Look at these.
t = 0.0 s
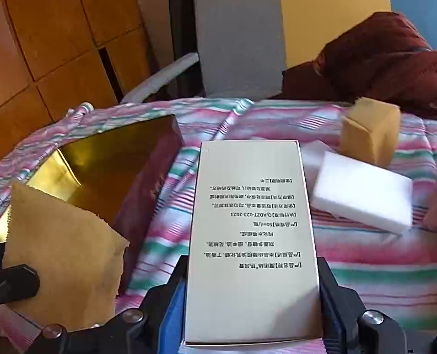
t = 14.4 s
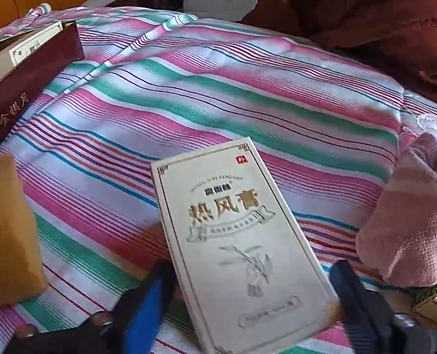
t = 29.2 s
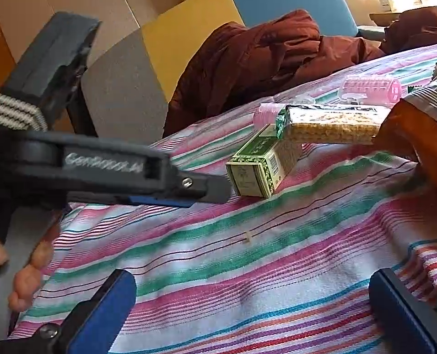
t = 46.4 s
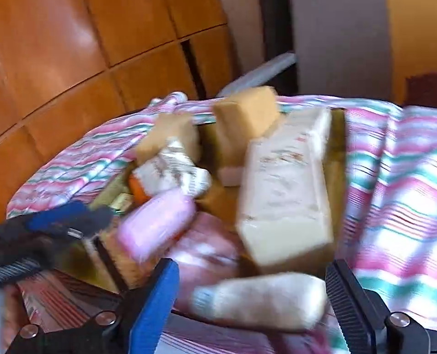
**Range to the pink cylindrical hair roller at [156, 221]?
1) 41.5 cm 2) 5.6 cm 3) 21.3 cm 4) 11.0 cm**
3)

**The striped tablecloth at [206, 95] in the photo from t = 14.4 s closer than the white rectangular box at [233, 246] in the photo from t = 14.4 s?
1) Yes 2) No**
2)

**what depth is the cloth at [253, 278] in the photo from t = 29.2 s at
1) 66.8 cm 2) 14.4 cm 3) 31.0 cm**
2)

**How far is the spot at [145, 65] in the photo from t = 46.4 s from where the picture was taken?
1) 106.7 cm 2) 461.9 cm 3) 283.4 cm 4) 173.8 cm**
1)

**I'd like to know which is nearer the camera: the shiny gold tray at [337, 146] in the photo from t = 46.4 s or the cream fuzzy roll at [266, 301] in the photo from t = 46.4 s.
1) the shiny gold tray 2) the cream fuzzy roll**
2)

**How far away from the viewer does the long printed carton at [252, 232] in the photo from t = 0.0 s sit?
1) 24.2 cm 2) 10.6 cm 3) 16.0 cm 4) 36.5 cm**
2)

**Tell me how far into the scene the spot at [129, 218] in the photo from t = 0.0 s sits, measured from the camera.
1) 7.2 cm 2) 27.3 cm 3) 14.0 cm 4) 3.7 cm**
2)

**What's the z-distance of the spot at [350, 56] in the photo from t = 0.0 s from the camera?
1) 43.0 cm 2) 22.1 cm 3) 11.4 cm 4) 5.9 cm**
1)

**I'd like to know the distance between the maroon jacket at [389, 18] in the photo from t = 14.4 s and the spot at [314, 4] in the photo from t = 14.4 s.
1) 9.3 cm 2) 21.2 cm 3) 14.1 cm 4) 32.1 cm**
3)

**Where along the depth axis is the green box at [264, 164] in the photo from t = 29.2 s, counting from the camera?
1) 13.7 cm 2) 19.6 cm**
2)

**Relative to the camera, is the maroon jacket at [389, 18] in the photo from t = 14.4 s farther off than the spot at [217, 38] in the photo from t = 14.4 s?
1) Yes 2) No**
2)

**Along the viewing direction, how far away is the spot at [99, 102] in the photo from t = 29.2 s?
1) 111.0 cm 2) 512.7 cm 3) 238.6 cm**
1)

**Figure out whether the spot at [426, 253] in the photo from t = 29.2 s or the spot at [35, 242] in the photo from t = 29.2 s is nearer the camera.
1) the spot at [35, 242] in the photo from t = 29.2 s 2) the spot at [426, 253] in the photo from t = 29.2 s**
2)

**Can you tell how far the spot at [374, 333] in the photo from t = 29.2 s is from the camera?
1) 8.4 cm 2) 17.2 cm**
1)

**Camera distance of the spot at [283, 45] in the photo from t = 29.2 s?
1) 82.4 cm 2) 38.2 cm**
2)

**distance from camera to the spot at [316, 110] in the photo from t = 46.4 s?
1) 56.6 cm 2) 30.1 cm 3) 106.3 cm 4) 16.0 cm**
2)

